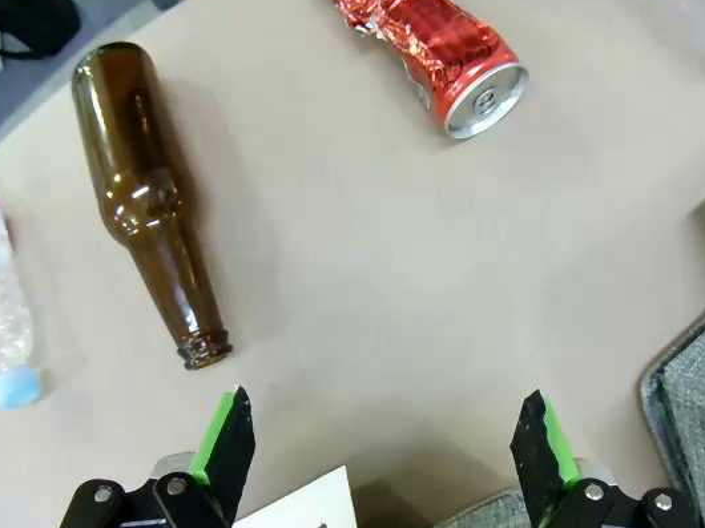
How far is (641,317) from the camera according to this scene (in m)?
0.222

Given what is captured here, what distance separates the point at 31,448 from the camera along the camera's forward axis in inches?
10.47

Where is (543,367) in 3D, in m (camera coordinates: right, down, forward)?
(0.097, 0.052, 0.227)

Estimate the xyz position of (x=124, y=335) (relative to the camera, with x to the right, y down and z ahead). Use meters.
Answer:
(-0.137, 0.042, 0.265)

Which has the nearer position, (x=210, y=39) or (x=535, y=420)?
(x=535, y=420)

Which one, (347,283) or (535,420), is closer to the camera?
(535,420)

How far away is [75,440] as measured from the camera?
26.1 cm

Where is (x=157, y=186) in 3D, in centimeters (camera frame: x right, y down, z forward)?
(-9.7, -3.9, 22.6)

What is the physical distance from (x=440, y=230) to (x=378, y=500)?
144mm

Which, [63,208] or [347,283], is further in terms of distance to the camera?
[63,208]

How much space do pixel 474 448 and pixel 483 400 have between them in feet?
0.083

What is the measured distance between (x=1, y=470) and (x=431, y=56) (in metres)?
0.394

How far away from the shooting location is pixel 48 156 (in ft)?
0.971

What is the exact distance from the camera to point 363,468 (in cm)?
23.3

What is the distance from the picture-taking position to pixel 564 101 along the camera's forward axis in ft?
0.804

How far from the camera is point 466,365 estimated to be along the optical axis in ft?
0.766

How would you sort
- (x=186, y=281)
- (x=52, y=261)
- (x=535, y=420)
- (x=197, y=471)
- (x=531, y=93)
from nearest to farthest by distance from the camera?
(x=197, y=471)
(x=535, y=420)
(x=186, y=281)
(x=531, y=93)
(x=52, y=261)

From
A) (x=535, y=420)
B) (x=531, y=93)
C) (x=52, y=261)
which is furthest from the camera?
(x=52, y=261)

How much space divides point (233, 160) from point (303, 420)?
0.495 ft

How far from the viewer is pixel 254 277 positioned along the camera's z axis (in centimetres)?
25.7

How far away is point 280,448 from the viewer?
24.1cm

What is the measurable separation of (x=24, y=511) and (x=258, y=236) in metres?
0.271

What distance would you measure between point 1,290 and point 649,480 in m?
0.408
